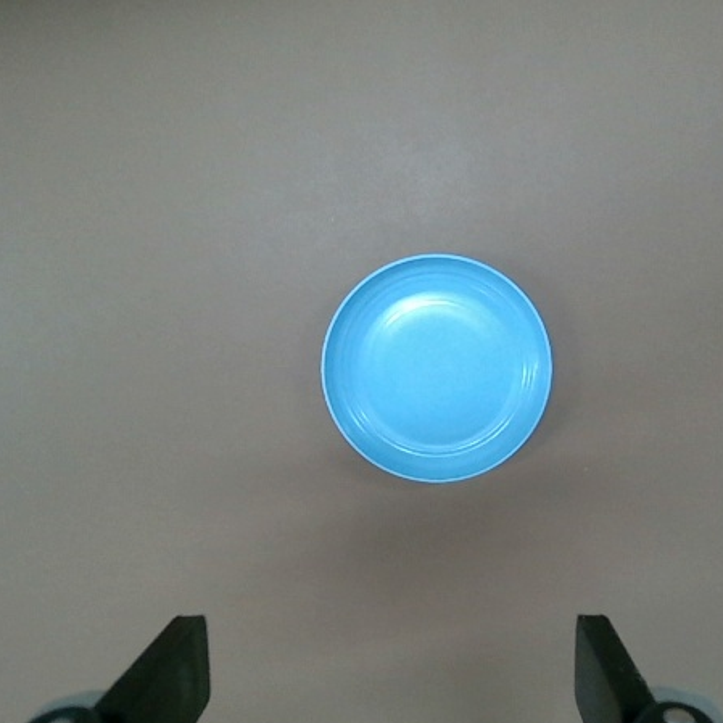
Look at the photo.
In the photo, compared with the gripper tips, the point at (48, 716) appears lower.
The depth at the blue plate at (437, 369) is 0.552 metres.
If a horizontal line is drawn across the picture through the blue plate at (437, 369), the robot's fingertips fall below it.
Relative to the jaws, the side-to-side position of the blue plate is 0.013 metres to the right.
